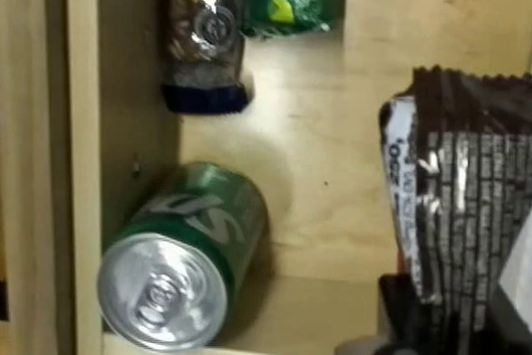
Taking depth into account, the green wrapper near x=315, y=2 and the small packet near x=204, y=90 are 7.1 cm apart.
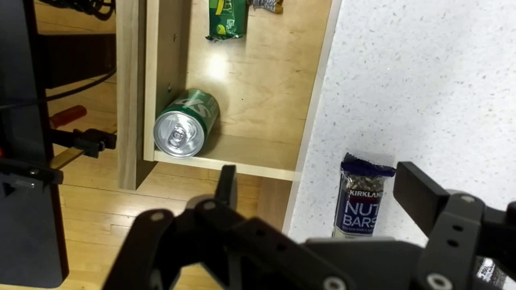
Taking depth into account, the green Sprite can near x=185, y=122 and the green Nature Valley wrapper near x=234, y=16 are 13.3 cm apart.
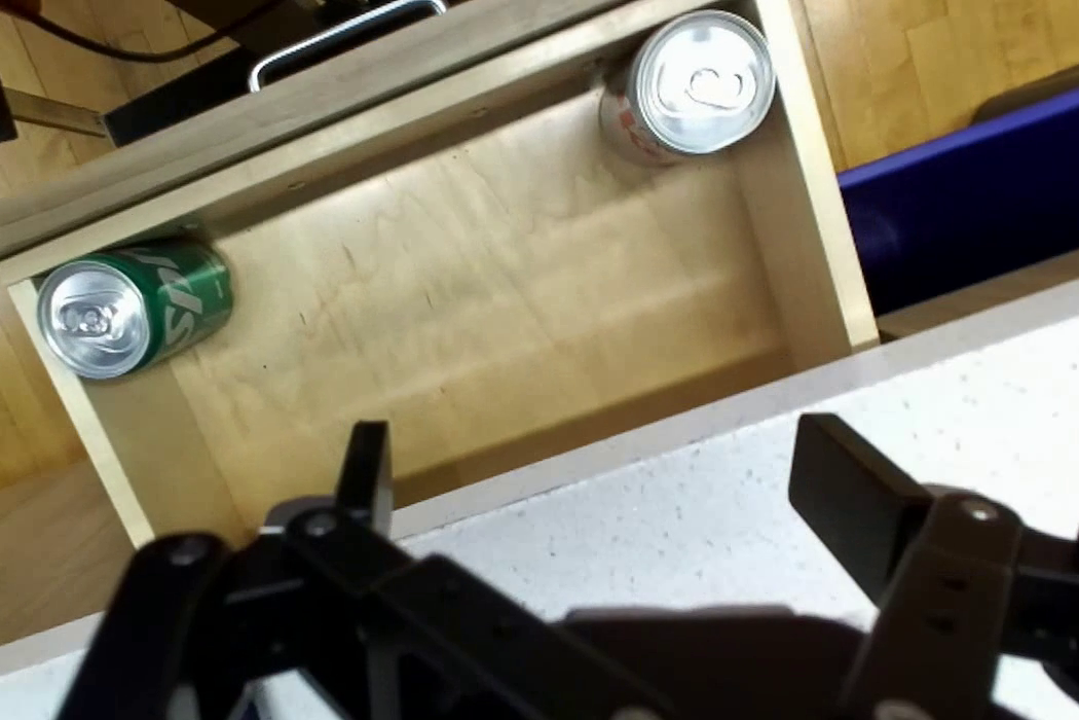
Taking depth into account, the green can near x=136, y=301 and the drawer near x=514, y=294 are 20.0 cm apart.
